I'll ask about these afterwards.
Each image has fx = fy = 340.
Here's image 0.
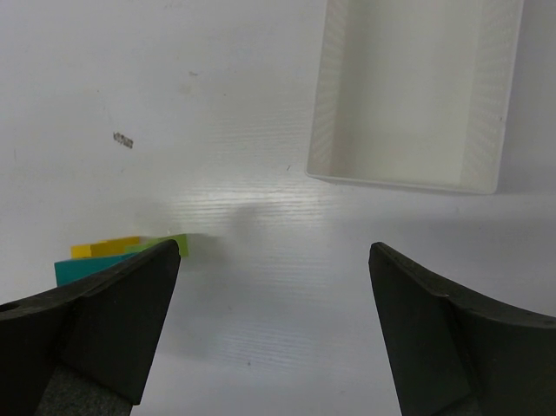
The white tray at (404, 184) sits 30.5cm from the camera.
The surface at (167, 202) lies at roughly 38.3cm from the camera.
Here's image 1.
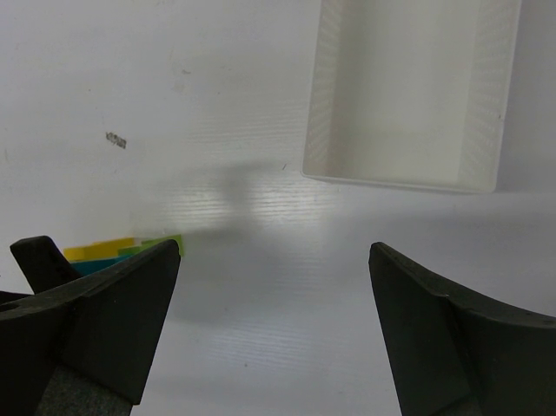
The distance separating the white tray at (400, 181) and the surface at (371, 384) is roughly 19.3cm.
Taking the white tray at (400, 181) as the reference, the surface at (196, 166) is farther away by 5.6cm.
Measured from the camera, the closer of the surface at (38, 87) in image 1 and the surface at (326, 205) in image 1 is the surface at (326, 205) in image 1.
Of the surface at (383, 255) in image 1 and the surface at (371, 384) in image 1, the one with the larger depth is the surface at (371, 384) in image 1.
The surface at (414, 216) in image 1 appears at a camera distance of 30.6cm.
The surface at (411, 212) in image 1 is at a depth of 30.6cm.
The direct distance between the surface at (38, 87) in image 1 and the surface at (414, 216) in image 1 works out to 46.9cm.
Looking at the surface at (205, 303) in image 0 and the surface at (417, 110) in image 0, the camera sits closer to the surface at (417, 110) in image 0.
